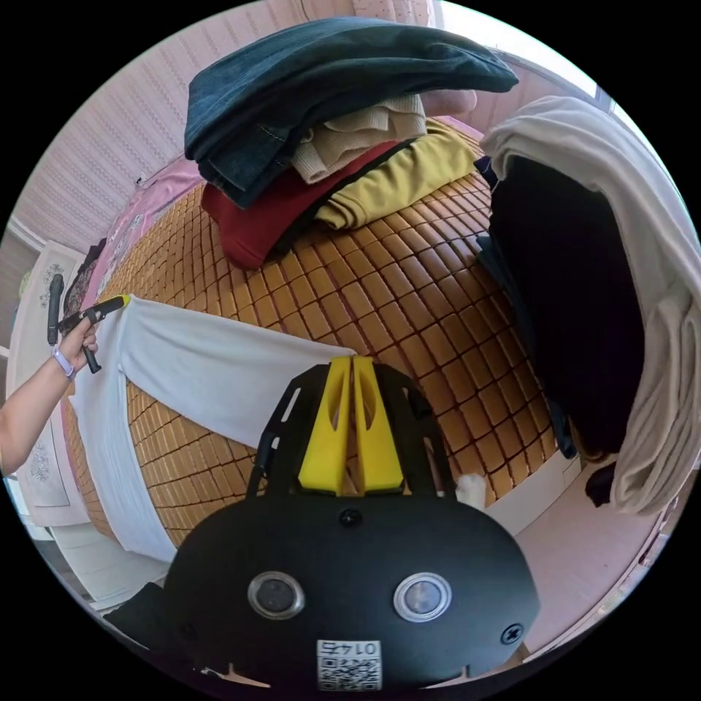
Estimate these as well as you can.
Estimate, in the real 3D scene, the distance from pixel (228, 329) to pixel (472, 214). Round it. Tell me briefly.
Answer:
approx 39 centimeters
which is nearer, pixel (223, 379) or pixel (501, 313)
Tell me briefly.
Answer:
Pixel (501, 313), by the look of it.
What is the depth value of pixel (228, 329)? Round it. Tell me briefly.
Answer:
Estimated at 24 centimeters.
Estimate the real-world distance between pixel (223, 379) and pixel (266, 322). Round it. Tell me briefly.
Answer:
9 centimeters or so.
